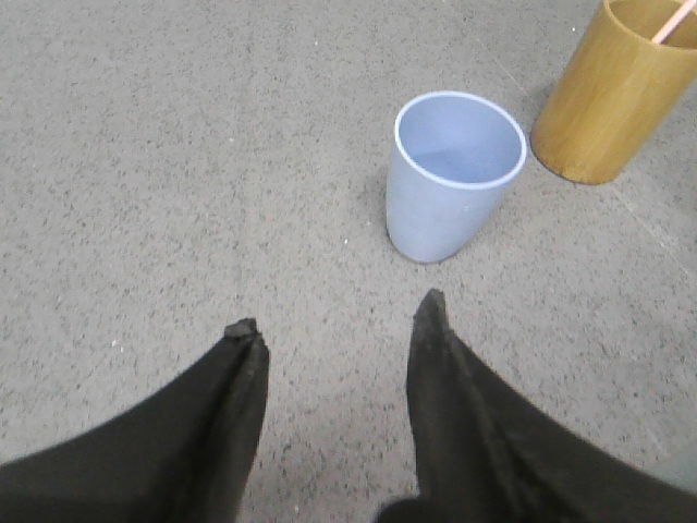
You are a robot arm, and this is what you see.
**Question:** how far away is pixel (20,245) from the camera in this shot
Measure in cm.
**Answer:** 36.8

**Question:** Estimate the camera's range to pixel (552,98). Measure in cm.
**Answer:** 42.7

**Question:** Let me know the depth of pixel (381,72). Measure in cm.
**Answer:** 50.4

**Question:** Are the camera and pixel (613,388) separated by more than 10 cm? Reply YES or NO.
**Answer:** YES

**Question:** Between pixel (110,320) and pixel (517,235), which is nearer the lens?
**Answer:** pixel (110,320)

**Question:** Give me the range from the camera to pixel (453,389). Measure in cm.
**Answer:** 9.8

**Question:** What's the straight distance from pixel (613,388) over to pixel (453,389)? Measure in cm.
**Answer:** 29.9

